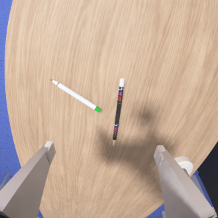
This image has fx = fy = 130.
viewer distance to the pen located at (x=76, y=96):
203 millimeters
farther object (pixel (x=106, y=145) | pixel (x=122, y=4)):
pixel (x=106, y=145)
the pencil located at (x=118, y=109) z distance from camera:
213 millimeters
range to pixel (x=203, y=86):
200 millimeters
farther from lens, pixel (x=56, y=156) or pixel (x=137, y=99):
pixel (x=56, y=156)
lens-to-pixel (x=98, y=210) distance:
392 millimeters
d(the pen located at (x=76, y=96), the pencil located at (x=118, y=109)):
69 millimeters
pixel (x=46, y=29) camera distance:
164 millimeters
